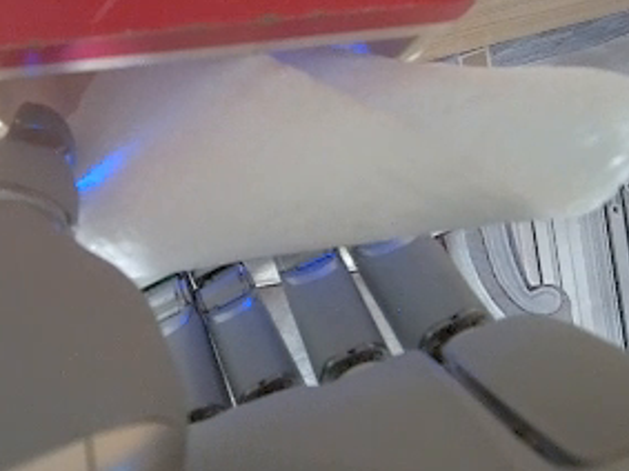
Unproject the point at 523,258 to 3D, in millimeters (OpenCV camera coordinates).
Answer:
(202, 23, 563)

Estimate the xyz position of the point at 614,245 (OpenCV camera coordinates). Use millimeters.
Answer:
(270, 11, 540)

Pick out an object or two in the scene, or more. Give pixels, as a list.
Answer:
- folded white paper towel [390, 158]

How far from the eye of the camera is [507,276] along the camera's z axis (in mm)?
568

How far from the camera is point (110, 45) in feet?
0.30

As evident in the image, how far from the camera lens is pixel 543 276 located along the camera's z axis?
559 millimetres

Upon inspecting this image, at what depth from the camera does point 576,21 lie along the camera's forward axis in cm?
51.8

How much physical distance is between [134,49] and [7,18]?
0.02 m

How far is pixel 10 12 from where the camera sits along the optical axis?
3.36 inches

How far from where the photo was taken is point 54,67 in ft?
0.32

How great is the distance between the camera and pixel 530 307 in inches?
22.19

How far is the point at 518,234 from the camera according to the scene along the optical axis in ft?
1.84
